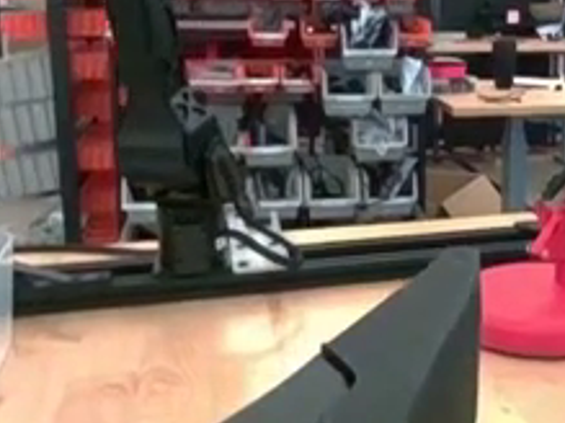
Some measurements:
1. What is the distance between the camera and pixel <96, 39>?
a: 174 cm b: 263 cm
b
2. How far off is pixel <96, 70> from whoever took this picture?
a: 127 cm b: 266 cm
b
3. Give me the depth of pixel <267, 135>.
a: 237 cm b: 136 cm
a
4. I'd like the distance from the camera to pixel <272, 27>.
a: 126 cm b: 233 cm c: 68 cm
b
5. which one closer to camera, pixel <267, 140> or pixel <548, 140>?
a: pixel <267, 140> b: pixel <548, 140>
a
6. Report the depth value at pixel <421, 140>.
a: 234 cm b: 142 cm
a
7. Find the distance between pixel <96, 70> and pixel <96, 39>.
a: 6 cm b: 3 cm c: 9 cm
c
